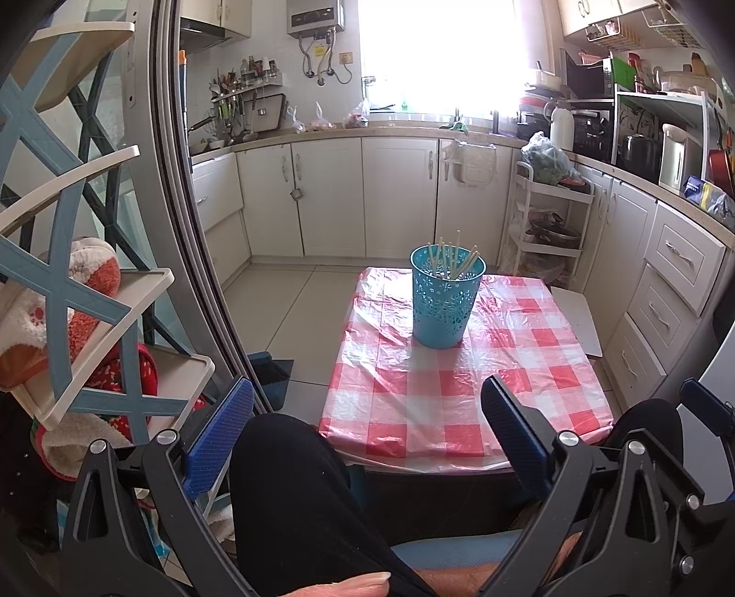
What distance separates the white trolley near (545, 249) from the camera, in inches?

43.0 in.

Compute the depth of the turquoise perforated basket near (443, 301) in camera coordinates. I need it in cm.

It's about 44.3 cm away.

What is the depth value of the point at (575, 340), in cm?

I'd say 48.4 cm.

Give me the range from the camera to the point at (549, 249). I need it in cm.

The point at (549, 249) sits about 108.6 cm away.

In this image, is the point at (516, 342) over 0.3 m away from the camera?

Yep.

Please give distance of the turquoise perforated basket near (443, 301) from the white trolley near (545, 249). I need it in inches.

Straight line: 38.6 in.

